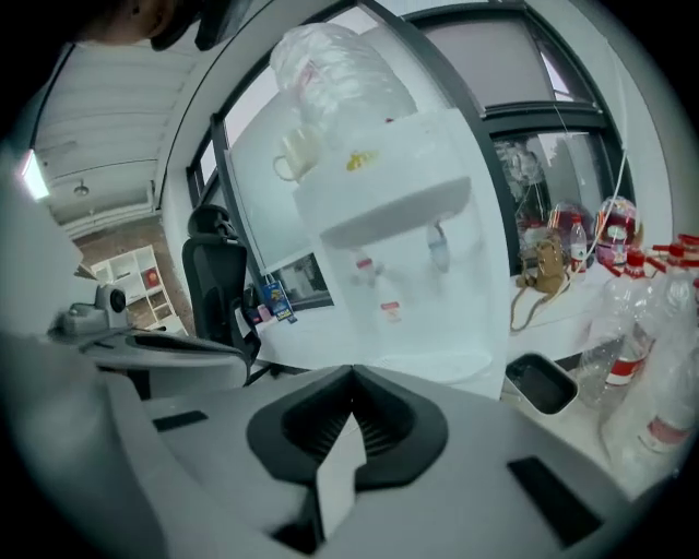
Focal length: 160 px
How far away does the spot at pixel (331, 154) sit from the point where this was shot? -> 21.0 centimeters
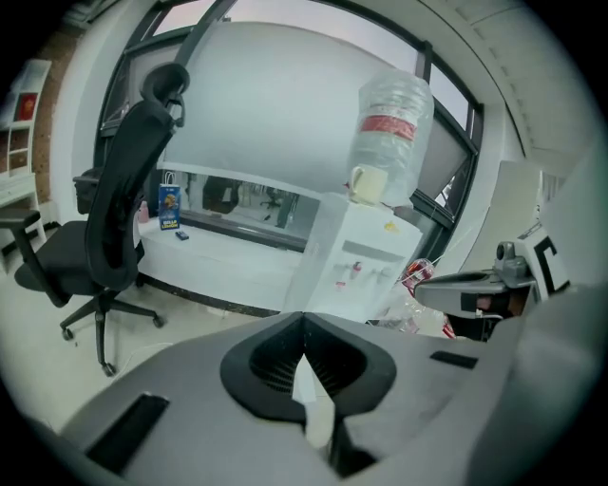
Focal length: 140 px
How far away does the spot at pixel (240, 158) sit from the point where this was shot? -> 78.9 centimeters
